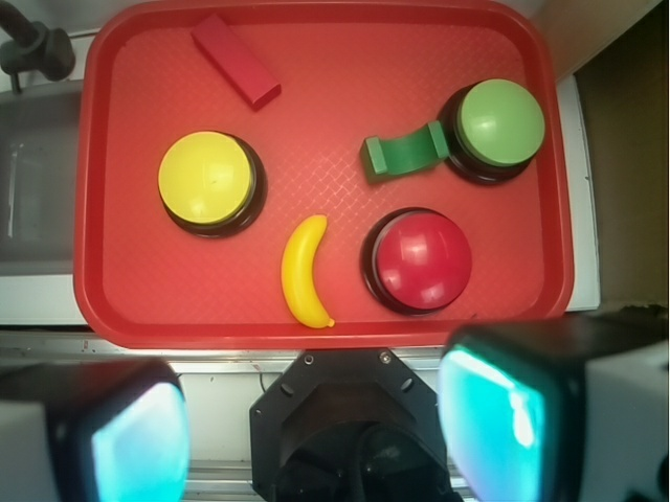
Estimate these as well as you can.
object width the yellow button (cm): 6.9
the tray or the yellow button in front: yellow button
